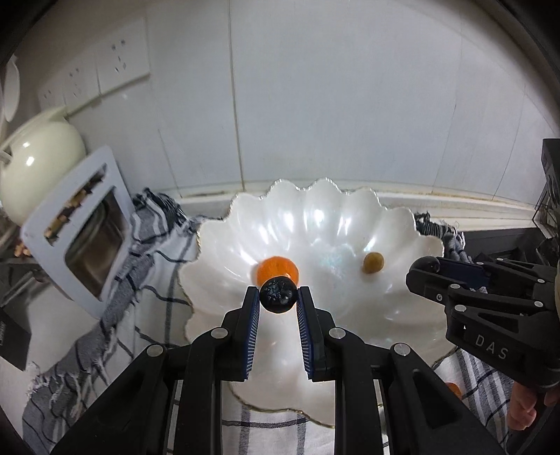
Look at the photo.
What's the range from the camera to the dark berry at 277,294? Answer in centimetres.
The scene depth at the dark berry at 277,294 is 11.4 cm.

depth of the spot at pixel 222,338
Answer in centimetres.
The spot at pixel 222,338 is at a depth of 7.2 cm.

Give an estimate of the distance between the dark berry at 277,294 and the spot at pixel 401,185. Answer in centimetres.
The dark berry at 277,294 and the spot at pixel 401,185 sit about 31.5 cm from each other.

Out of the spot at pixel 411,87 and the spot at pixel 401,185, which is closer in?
Between the spot at pixel 411,87 and the spot at pixel 401,185, the lens is nearest to the spot at pixel 411,87.

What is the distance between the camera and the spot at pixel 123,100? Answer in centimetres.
Looking through the camera, the spot at pixel 123,100 is about 19.0 cm away.

